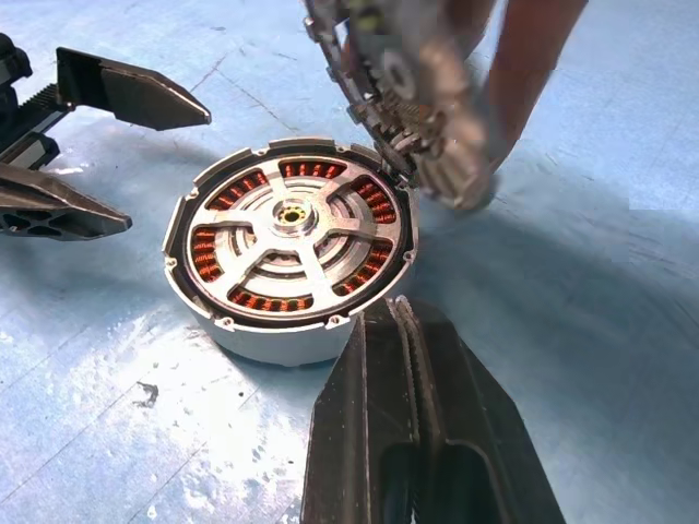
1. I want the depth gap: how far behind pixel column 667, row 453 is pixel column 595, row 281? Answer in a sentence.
With pixel column 667, row 453 set to zero depth, pixel column 595, row 281 sits at 3.9 cm.
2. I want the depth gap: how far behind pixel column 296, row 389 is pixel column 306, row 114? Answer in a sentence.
With pixel column 296, row 389 set to zero depth, pixel column 306, row 114 sits at 9.6 cm.
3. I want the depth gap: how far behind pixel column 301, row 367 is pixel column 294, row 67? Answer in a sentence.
With pixel column 301, row 367 set to zero depth, pixel column 294, row 67 sits at 12.1 cm.
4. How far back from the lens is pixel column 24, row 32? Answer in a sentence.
The depth of pixel column 24, row 32 is 33.8 cm.
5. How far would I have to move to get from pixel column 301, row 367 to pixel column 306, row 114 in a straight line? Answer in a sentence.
As the crow flies, pixel column 301, row 367 to pixel column 306, row 114 is 15.6 cm.
